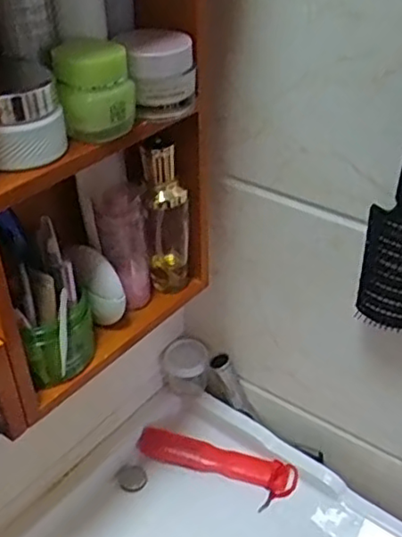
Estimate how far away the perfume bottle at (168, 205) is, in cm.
61.1
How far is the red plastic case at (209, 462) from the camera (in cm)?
82.8
